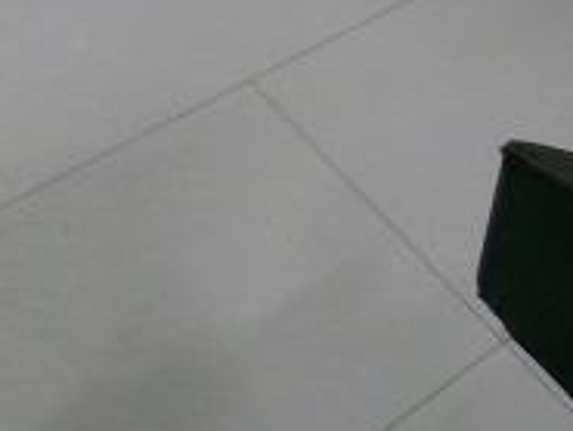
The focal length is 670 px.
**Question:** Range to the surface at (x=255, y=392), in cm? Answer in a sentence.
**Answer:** From where the picture was taken, the surface at (x=255, y=392) is about 14.2 centimeters away.

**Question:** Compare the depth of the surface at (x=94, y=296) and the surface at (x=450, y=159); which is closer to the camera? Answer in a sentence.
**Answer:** In the depth comparison of the surface at (x=94, y=296) and the surface at (x=450, y=159), the closer one is the surface at (x=94, y=296).

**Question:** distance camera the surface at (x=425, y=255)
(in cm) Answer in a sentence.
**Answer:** The range from the camera to the surface at (x=425, y=255) is 16.5 centimeters.

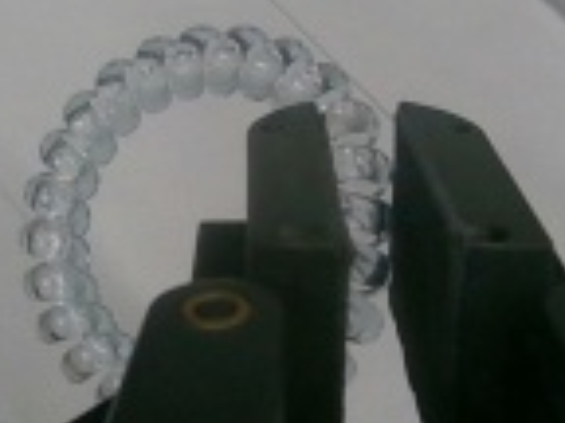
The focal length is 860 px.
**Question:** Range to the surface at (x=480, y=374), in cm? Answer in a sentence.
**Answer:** From where the picture was taken, the surface at (x=480, y=374) is about 7.9 centimeters away.

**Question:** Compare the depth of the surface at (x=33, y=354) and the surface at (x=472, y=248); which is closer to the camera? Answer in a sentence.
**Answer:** In the depth comparison of the surface at (x=33, y=354) and the surface at (x=472, y=248), the closer one is the surface at (x=472, y=248).

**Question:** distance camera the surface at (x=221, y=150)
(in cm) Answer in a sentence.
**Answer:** The range from the camera to the surface at (x=221, y=150) is 23.2 centimeters.

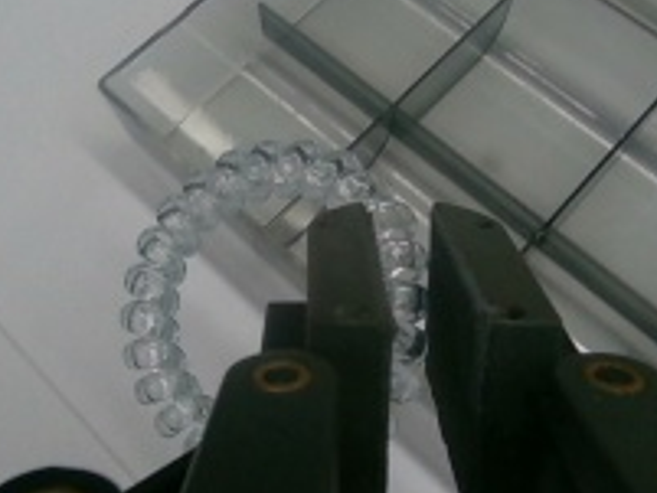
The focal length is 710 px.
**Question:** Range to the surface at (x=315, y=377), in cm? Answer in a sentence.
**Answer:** From where the picture was taken, the surface at (x=315, y=377) is about 7.0 centimeters away.

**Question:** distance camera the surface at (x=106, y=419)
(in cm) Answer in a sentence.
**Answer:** The range from the camera to the surface at (x=106, y=419) is 21.5 centimeters.

